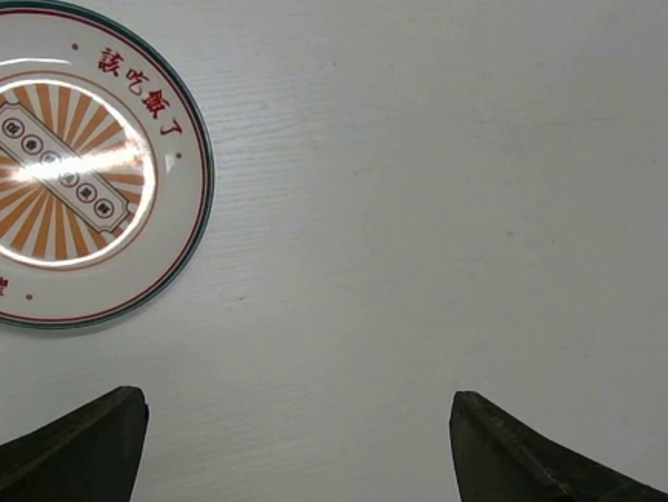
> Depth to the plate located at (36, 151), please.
It's 33.8 cm away.
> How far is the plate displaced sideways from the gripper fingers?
Should be 15.4 cm left.
